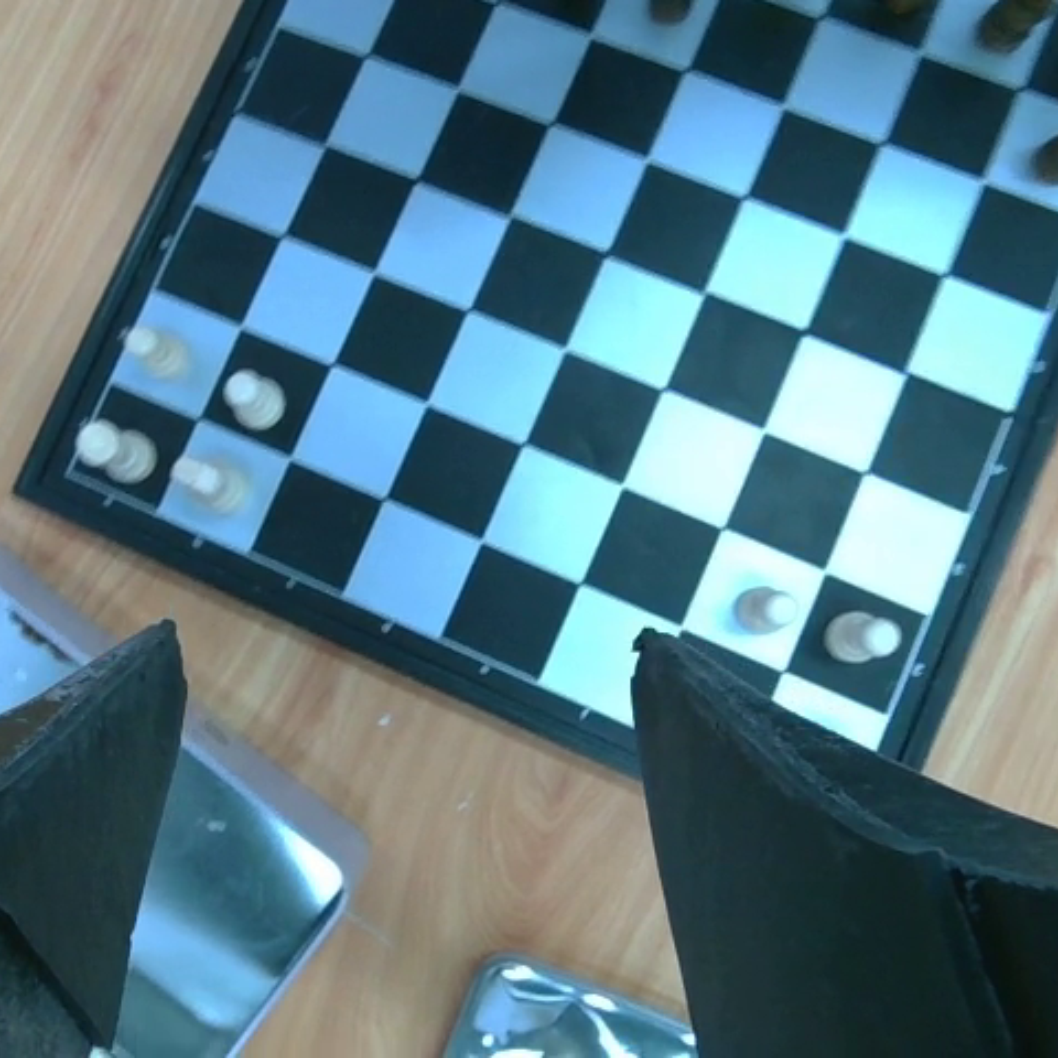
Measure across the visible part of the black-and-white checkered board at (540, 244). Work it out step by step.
Physical span: about 29.5 cm
Opposite edges: (223, 100), (1005, 457)
Span in pixels = sqrt((1005 - 223)^2 + (457 - 100)^2) = 860 px
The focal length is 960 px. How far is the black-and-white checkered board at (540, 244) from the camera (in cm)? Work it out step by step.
Distance = focal length * physical span / span in pixels = 960 * 29.5 / 860 = 32.9 cm
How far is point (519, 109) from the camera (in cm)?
33.3
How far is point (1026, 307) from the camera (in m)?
0.313
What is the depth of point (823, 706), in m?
0.306
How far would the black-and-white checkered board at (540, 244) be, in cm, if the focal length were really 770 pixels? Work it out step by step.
Distance = focal length * physical span / span in pixels = 770 * 29.5 / 860 = 26.4 cm
